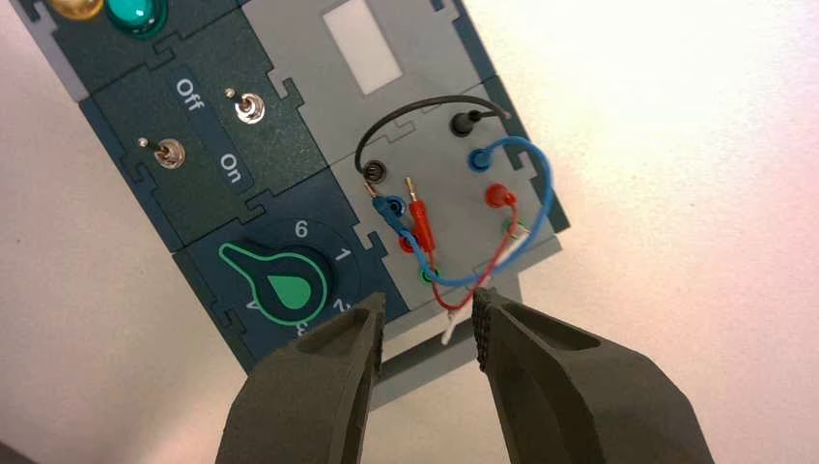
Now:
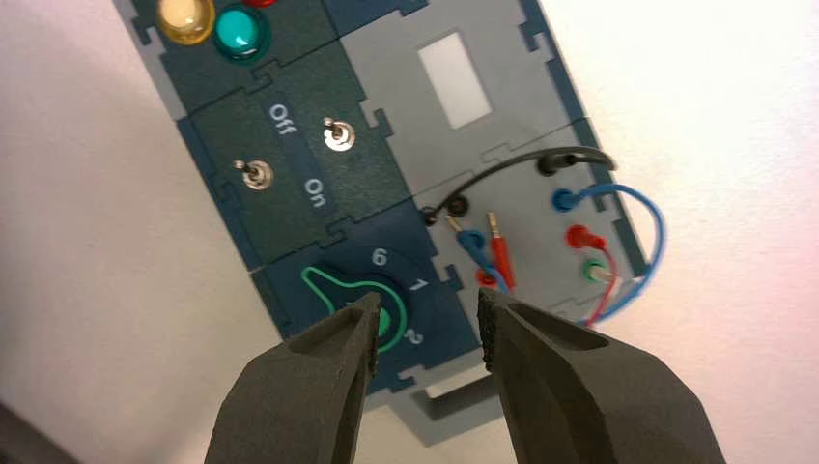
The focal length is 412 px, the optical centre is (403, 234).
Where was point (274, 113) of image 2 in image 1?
[181, 88]
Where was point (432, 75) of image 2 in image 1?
[339, 40]
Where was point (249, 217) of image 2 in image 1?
[166, 198]
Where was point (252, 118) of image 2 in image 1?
[158, 95]
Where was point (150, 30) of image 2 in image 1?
[37, 5]
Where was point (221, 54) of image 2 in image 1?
[117, 29]
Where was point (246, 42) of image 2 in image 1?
[143, 13]
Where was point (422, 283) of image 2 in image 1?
[346, 252]
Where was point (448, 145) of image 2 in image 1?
[361, 111]
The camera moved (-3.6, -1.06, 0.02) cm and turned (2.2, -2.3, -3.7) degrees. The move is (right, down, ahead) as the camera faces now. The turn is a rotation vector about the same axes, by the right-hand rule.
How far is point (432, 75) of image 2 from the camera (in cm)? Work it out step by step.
Match in image 1: (339, 40)
Lens distortion: small
Without the rotation = (339, 40) rotated by (-2.2, 2.3, 3.7) degrees = (369, 57)
Parallax in x = 369 - 432 = -63 px
Pixels from centre = 369 - 403 = -34 px
Depth = (focal length * move right - pixels from centre * move ahead) / parallax = (412 * (-3.6) - (-34) * 0.02) / (-63) = (-1483.2 - (-0.68)) / (-63) = -1482.52 / (-63) = 23.5 cm
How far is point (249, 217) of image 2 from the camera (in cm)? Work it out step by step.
Match in image 1: (166, 198)
Lens distortion: small
Without the rotation = (166, 198) rotated by (-2.2, 2.3, 3.7) degrees = (190, 200)
Parallax in x = 190 - 249 = -59 px
Pixels from centre = 190 - 403 = -213 px
Depth = (focal length * move right - pixels from centre * move ahead) / parallax = (412 * (-3.6) - (-213) * 0.02) / (-59) = (-1483.2 - (-4.26)) / (-59) = -1478.94 / (-59) = 25.1 cm
